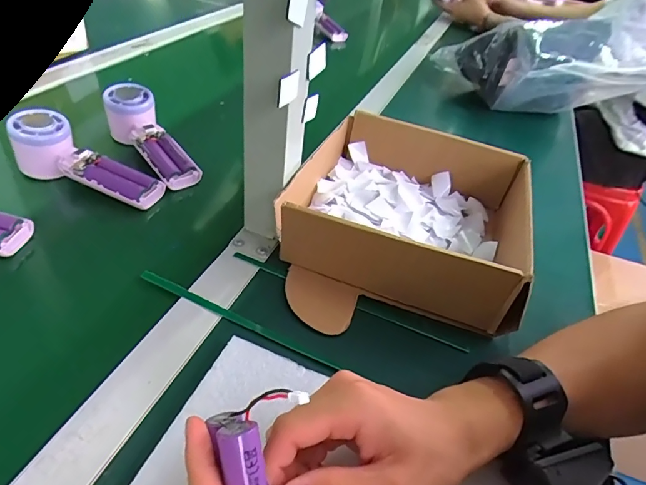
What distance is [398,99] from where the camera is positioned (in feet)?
2.903

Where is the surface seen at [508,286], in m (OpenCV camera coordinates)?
(0.140, 0.034, 0.328)

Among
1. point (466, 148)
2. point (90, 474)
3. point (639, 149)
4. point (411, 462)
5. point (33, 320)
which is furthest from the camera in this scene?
point (639, 149)

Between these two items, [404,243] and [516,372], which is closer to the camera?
[516,372]

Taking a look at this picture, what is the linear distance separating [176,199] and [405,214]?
257 millimetres

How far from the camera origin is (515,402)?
0.258 metres

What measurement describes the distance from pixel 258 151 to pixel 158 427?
226 mm

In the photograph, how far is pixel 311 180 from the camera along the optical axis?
437 millimetres

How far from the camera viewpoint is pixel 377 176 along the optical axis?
18.80 inches

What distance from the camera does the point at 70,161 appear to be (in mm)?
440

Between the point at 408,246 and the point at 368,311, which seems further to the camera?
the point at 368,311

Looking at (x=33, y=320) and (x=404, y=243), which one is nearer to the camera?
(x=404, y=243)

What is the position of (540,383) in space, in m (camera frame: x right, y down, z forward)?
(0.132, 0.086, 0.263)

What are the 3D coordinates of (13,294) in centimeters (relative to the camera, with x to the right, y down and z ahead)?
(-52.0, 8.7, 71.0)

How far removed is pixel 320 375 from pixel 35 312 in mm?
654

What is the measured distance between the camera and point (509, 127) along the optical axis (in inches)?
31.36

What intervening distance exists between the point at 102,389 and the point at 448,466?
0.226 m

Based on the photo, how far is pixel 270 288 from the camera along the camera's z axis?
1.252 ft

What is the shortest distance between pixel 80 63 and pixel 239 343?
0.615 metres

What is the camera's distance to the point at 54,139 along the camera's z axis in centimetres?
44.3

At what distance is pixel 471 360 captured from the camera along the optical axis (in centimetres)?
34.7

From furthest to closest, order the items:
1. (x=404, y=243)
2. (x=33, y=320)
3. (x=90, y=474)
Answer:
(x=33, y=320), (x=404, y=243), (x=90, y=474)

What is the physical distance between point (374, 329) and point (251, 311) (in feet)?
0.342
